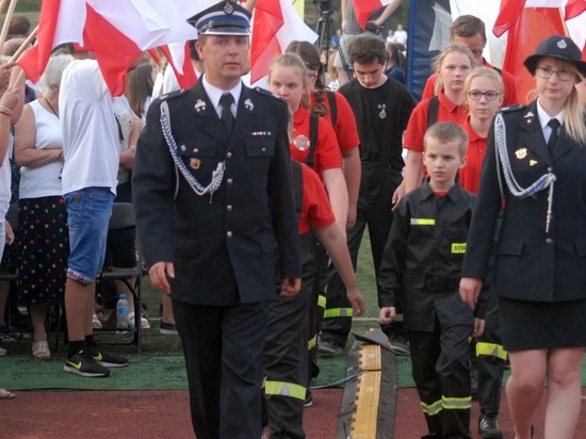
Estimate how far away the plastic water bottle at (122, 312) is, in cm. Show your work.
Edges: (122, 294), (122, 330)
Real size ≈ 28.8 cm
Size in pixels = 330 - 294 = 36 px
Focal length ≈ 2530 px
Distance from the camera = focal length × real size / size in pixels = 2530 × 28.8 / 36 = 2024.0 cm
